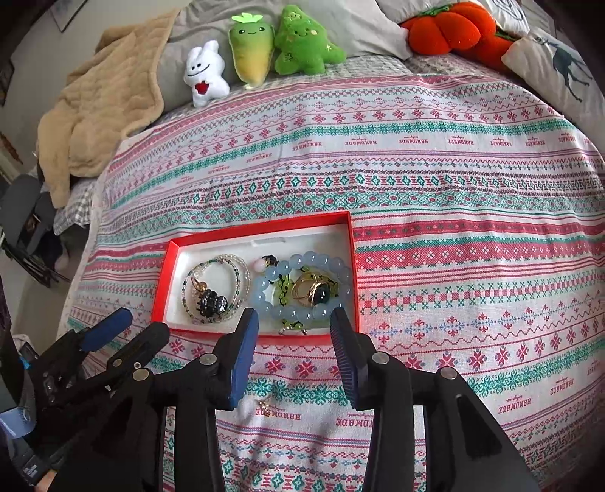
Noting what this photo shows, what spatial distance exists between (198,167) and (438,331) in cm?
37.3

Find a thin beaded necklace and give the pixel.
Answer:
(238, 265)

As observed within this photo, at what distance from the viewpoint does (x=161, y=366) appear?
19.0 cm

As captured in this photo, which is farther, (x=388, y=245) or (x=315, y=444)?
(x=388, y=245)

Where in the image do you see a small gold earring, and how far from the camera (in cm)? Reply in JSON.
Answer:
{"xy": [264, 408], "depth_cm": 15.6}

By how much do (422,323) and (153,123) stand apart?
75.7 cm

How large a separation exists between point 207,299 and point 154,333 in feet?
0.17

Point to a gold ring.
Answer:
[308, 293]

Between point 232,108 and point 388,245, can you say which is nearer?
point 388,245

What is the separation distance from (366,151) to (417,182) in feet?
0.23

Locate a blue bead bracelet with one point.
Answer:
(280, 314)

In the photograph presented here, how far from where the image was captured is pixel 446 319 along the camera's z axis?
0.15 meters

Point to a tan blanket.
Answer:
(101, 101)

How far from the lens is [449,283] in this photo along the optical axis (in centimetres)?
15.8

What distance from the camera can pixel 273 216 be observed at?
0.23 metres

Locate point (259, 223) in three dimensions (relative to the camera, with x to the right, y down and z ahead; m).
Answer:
(-0.028, -0.025, 0.177)

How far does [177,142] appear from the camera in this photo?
349 millimetres

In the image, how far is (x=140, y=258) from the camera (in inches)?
10.34

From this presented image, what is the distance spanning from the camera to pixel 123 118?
491 mm

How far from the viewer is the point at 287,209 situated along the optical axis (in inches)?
9.04

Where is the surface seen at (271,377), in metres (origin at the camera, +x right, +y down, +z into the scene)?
(-0.020, 0.095, 0.166)

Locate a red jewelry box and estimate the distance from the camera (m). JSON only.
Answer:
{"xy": [261, 226], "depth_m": 0.180}

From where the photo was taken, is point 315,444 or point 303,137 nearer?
point 315,444
